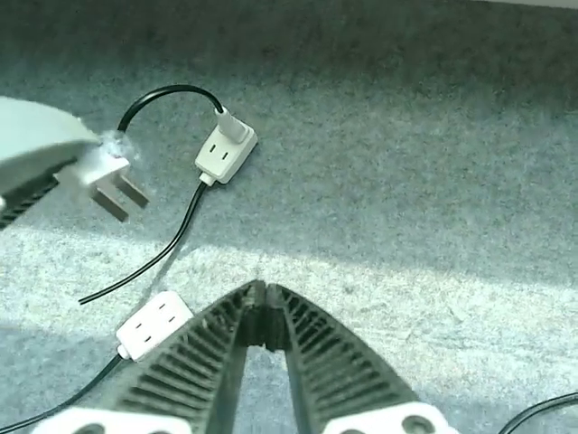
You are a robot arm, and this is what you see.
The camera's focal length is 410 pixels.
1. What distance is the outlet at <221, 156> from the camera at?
The distance between the lens and the outlet at <221, 156> is 322 millimetres.
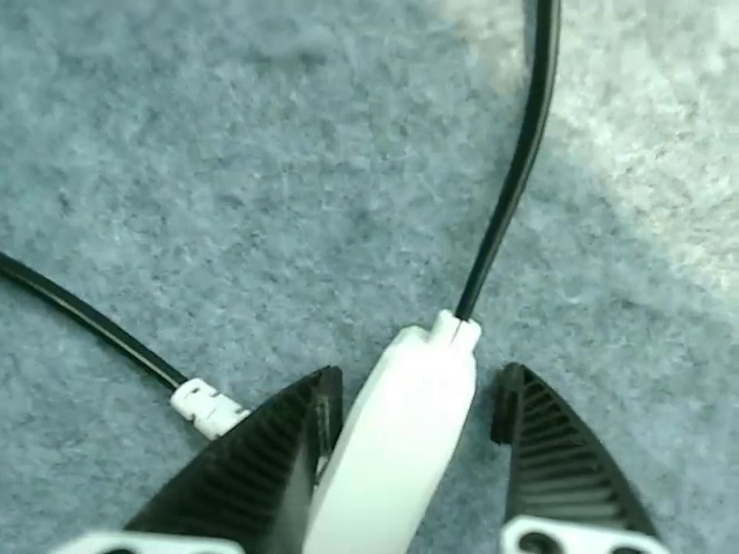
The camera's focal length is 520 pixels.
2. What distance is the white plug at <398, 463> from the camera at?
The distance between the lens and the white plug at <398, 463> is 100 millimetres.
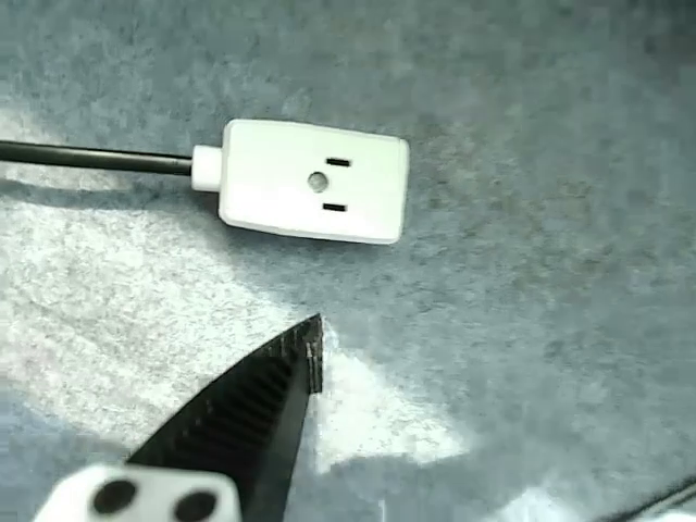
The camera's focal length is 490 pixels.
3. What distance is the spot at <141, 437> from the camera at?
The distance between the lens and the spot at <141, 437> is 156 millimetres.
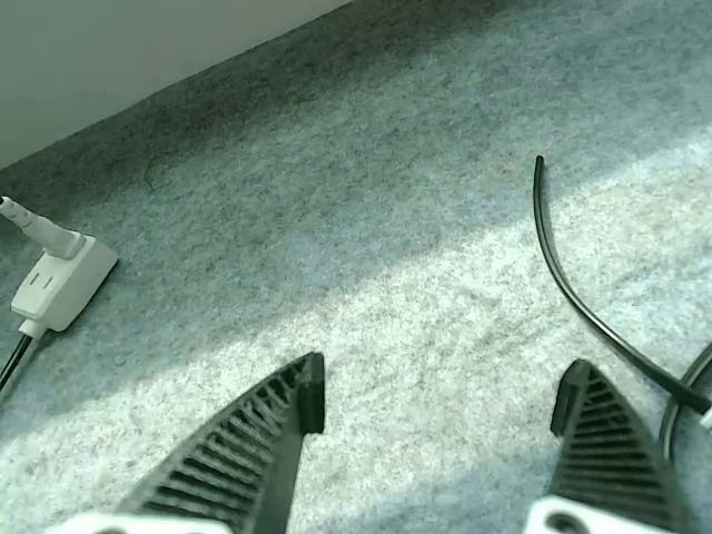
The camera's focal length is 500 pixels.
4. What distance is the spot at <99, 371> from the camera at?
The distance between the lens and the spot at <99, 371> is 233 millimetres.
